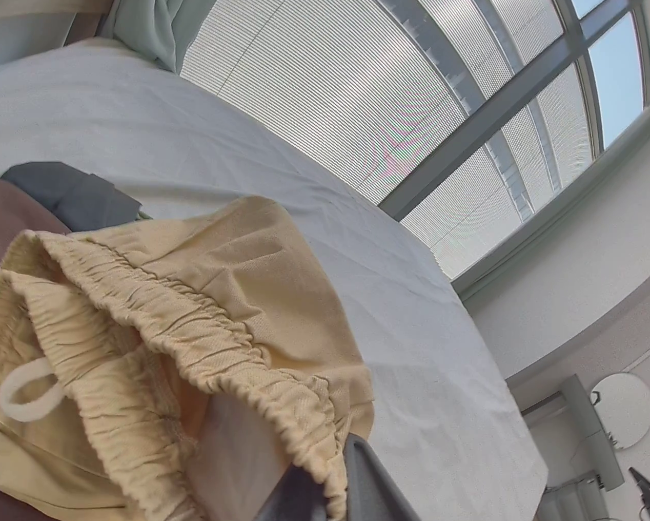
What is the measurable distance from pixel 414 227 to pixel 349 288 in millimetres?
1216

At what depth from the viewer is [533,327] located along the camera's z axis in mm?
1584

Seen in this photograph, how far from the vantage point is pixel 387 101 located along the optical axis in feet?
3.76

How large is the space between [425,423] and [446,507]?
0.15 m

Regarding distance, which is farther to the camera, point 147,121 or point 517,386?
point 517,386

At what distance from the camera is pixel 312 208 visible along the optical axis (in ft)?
2.27

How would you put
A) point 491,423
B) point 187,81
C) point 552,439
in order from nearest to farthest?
1. point 491,423
2. point 187,81
3. point 552,439

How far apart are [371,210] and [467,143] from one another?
0.68m

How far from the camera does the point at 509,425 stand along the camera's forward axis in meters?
0.66

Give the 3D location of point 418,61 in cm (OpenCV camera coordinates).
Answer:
(41.0, -91.2, 103.0)

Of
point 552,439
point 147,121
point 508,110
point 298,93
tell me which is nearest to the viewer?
point 147,121

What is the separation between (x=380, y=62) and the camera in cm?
100.9

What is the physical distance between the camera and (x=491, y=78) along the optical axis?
3.735ft

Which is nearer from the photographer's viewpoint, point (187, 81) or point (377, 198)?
point (187, 81)

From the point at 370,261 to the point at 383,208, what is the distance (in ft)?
3.05

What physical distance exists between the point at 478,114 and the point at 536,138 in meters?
0.47

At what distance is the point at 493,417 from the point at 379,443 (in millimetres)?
549

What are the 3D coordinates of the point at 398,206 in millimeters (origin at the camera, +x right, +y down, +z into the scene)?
(418, -317, 1495)

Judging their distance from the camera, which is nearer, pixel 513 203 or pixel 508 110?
pixel 508 110

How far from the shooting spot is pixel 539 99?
114.5 cm

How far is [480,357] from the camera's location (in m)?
0.91

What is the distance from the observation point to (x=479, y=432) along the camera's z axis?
0.48m

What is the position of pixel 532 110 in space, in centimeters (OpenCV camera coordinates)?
(116.4, -90.1, 118.4)
